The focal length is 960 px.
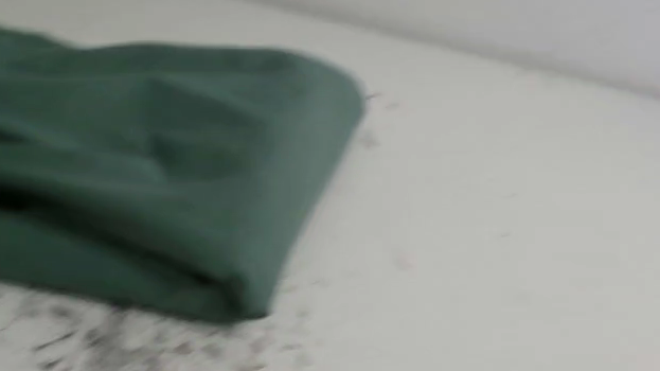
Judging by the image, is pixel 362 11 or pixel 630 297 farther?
pixel 362 11

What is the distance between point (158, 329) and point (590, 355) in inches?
7.86

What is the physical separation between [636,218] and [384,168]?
14.9cm

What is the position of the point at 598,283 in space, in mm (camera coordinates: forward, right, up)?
(514, 137, -51)

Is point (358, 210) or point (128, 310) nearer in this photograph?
point (128, 310)

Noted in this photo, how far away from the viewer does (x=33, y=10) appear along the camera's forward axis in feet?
2.272

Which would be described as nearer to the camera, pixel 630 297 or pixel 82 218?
pixel 82 218

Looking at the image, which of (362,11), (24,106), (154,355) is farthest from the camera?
(362,11)

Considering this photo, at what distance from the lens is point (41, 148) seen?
1.406 feet

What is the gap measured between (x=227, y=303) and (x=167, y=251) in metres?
0.035

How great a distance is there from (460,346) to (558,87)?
0.369 meters

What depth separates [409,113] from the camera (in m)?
0.658

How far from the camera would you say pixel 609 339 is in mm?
471

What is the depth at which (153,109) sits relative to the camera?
0.482 m

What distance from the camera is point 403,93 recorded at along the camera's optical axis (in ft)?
2.253

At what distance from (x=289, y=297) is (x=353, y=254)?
2.23 inches

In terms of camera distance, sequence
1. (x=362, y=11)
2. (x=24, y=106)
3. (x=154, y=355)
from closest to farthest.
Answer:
(x=154, y=355)
(x=24, y=106)
(x=362, y=11)

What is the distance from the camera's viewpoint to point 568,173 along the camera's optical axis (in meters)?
0.625

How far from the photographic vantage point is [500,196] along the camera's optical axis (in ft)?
1.900

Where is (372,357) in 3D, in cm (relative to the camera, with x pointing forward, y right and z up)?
(41.6, 1.8, -7.4)

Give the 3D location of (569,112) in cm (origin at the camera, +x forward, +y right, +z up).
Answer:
(71.8, 16.9, 5.1)

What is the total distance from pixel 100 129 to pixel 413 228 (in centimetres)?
17.5

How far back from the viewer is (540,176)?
2.015ft
